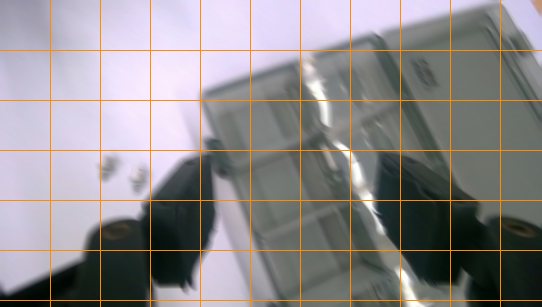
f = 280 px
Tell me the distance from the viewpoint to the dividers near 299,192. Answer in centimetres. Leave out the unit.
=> 20.9
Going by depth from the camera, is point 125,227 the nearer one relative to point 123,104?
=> Yes.
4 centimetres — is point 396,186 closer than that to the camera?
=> No.
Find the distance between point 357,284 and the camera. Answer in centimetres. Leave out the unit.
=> 17.0
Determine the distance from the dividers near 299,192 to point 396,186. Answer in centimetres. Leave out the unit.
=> 12.7
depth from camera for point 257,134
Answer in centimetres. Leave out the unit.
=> 21.5
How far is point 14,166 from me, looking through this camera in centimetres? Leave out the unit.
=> 19.9
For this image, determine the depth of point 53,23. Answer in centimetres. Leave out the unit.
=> 22.1
